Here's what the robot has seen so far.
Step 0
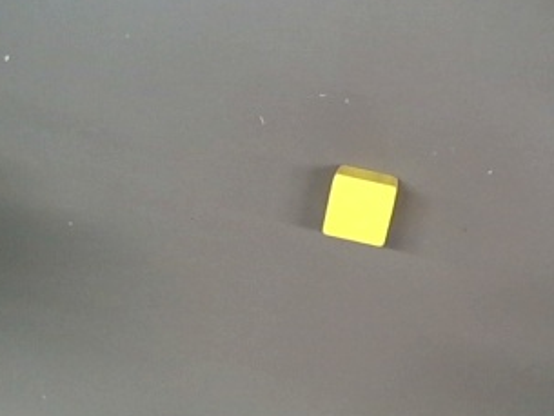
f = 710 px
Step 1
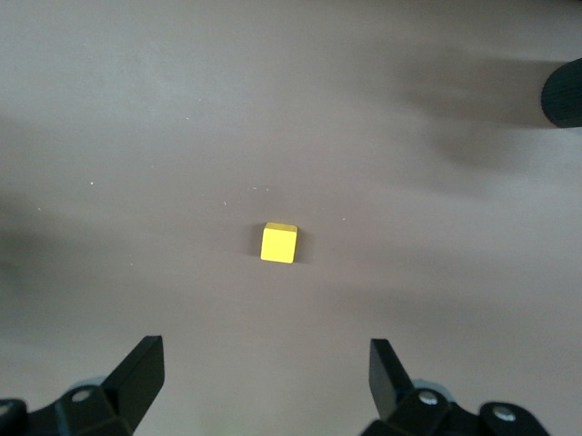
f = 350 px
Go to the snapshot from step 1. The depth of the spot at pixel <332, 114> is fifty-four centimetres.
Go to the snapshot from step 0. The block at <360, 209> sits fifty-four centimetres from the camera.
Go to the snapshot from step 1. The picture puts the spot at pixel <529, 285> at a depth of fifty-eight centimetres.
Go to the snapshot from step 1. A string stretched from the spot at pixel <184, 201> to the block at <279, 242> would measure seventeen centimetres.
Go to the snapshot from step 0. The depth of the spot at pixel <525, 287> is fifty-eight centimetres.
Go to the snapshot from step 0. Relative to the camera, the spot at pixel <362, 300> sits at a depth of sixty-one centimetres.
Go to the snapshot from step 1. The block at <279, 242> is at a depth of fifty-three centimetres.
